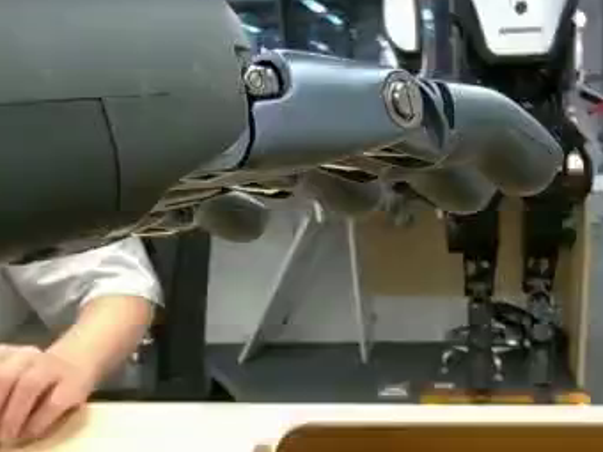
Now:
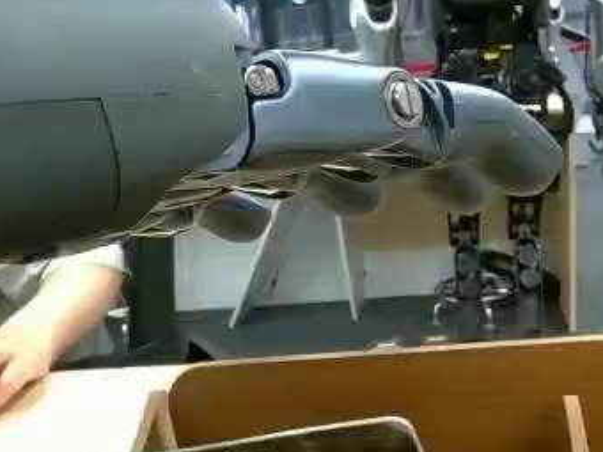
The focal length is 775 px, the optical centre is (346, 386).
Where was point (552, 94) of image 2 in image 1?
[573, 154]
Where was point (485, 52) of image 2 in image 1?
hidden
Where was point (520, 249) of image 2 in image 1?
[534, 302]
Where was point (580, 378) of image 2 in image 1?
out of view
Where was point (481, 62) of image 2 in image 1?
hidden
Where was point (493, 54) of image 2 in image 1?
hidden
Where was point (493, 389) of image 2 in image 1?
out of view
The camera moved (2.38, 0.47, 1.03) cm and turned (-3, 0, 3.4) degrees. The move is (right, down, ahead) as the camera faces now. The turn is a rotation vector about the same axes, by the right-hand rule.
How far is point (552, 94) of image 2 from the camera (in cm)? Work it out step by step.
In image 1: (573, 154)
Lens distortion: small
Without the rotation = (573, 154) rotated by (3, 0, -3.4) degrees = (561, 96)
Shift in x = 561 - 552 = 9 px, too small to triangulate
Depth: about 183.7 cm
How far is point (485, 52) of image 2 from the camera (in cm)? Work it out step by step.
In image 1: hidden, so can't triangulate
Depth: about 180.3 cm
